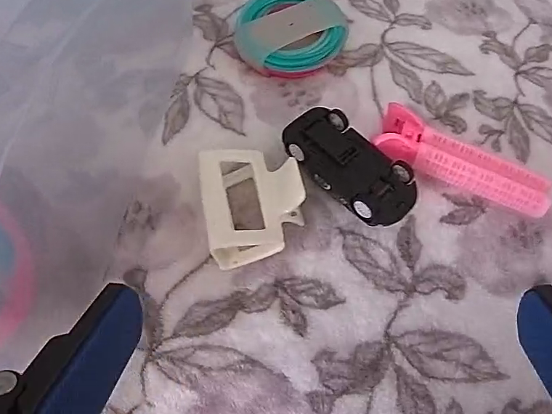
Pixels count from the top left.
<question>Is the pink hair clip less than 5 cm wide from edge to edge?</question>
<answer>Yes.</answer>
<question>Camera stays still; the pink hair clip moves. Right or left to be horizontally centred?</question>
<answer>left</answer>
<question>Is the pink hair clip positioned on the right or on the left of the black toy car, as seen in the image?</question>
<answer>right</answer>
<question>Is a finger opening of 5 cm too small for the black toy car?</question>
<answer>No.</answer>
